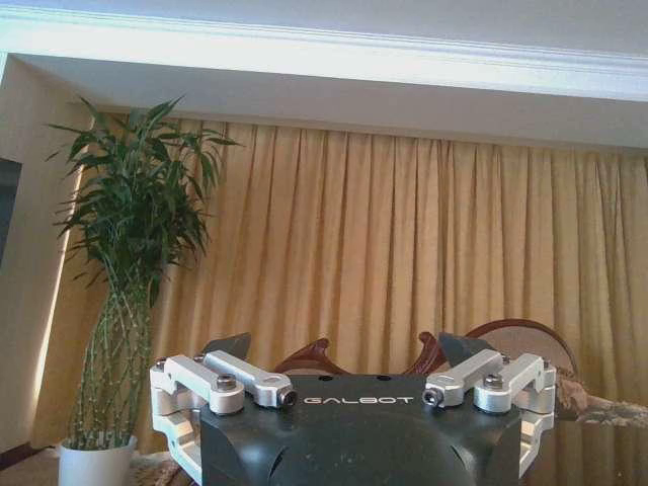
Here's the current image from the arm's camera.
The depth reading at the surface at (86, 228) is 2.06 m.
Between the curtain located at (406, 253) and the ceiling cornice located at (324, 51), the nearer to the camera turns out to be the ceiling cornice.
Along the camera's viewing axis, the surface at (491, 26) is 2.01 m out.
